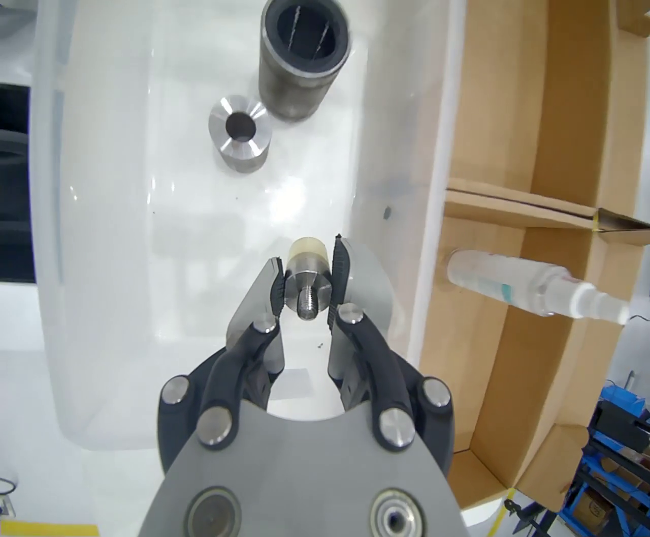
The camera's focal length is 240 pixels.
How far away from the viewer does pixel <295, 38> sit? (Unit: m)
0.142
How far away from the viewer does pixel <141, 166> sit? (Unit: m)
0.178
How far away from the viewer does pixel <416, 307> sit? (Unit: m)
0.143
